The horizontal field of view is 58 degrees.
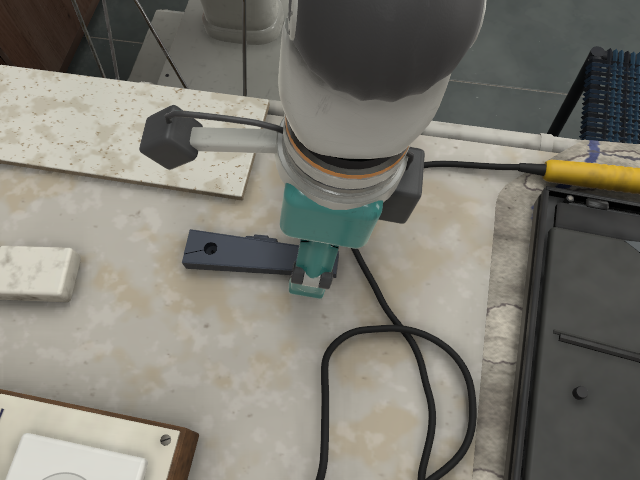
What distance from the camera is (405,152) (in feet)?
0.913

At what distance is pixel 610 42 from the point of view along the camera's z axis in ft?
4.860

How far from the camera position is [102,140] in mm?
506

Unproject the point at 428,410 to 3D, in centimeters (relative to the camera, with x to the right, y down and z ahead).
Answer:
(7.6, 11.9, 40.3)

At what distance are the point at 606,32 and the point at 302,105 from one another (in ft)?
5.040

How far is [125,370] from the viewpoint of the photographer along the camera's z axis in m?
0.429

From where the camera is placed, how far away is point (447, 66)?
8.09 inches

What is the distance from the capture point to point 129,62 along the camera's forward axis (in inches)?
60.60

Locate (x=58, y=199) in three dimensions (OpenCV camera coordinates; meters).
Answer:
(-0.223, -0.035, 0.493)

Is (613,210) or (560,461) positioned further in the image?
(613,210)

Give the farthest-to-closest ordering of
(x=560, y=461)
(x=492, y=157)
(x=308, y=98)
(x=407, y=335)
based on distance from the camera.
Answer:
(x=492, y=157), (x=407, y=335), (x=560, y=461), (x=308, y=98)

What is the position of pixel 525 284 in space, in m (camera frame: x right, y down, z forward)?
(0.154, 0.033, 0.432)

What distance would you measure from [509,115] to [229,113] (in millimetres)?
1064

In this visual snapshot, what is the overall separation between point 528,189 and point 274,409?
0.266m

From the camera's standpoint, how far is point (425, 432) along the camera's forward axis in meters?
0.400

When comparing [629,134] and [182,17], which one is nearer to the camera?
[629,134]

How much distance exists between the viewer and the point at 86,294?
0.456m

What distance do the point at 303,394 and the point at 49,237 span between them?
0.249 meters

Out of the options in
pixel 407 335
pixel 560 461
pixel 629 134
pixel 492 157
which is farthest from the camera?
pixel 629 134

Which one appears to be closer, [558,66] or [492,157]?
[492,157]

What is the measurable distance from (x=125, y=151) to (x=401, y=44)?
1.202ft

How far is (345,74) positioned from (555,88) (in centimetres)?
139.5

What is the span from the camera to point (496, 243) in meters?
0.454
